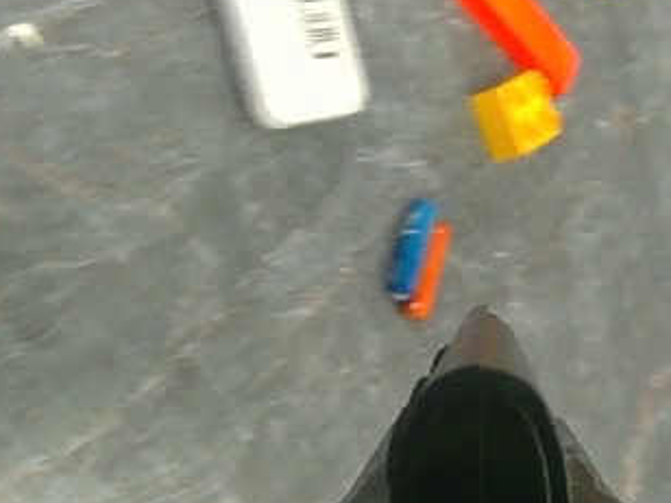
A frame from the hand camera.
What's the z-distance of point column 9, row 103 from the camera? Answer in a sentence.
Answer: It's 0.291m away.
Could you tell me how far apart point column 384, row 351 and point column 192, row 210 really are? Answer in a sentence.
Answer: That's roughly 0.097m.
For this photo, is point column 593, row 336 or point column 334, row 390 closer to the camera? Answer in a sentence.
Answer: Point column 334, row 390 is closest.
So how far away from us is point column 103, row 260 in this picture? Tell me briefly.
Answer: Somewhere near 0.302m.
Estimate depth: point column 384, row 351. Answer in a sentence.
Answer: I'd estimate 0.374m.
how far is it point column 334, row 390 to point column 9, row 103
Tell me briefly.
Answer: 0.145m or so.
Camera-to-point column 303, row 462 range? Tell me briefly.
Answer: Looks like 0.341m.
